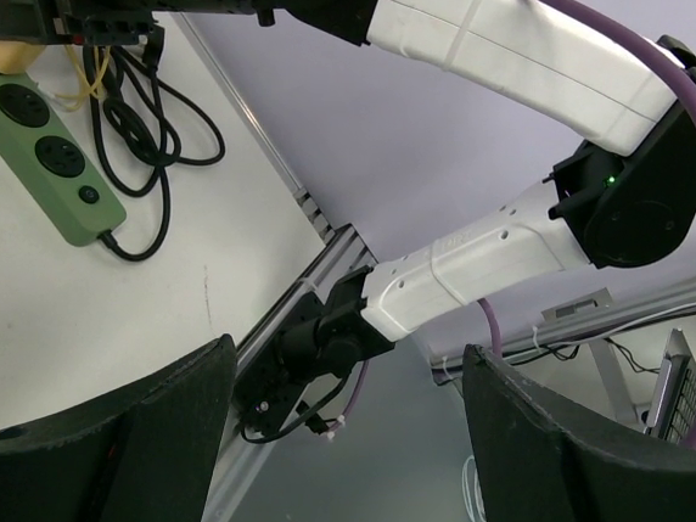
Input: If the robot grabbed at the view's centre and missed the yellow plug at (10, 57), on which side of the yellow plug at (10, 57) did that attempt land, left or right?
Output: right
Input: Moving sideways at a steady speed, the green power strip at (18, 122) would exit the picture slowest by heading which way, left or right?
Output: right
